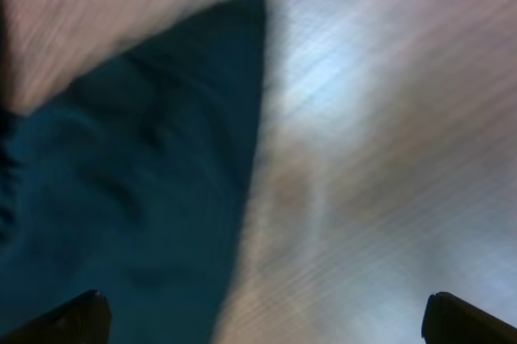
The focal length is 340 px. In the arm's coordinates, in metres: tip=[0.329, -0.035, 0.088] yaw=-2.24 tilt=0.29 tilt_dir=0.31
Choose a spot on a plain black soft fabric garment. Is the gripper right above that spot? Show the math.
Plain black soft fabric garment: at (93, 190)
Spot straight below the gripper: (310, 203)
Error right in the picture ≈ -0.142 m
Error up in the picture ≈ -0.003 m
Picture right, in the arm's axes = (cos(yaw), sin(yaw)) = (cos(-2.24), sin(-2.24)) = (-0.620, -0.784)
Picture up, in the arm's axes = (-sin(yaw), cos(yaw)) = (0.784, -0.620)
Move = error right · picture right + error up · picture up = -0.142 · (-0.620, -0.784) + (-0.003) · (0.784, -0.620) = (0.086, 0.113) m
Goal = tip + move = (0.329, -0.035) + (0.086, 0.113) = (0.415, 0.078) m
Distance to move = √(0.086² + 0.113²) = 0.142 m
Lined up (within 0.02 m)? 0.142 ≥ 0.02, so no
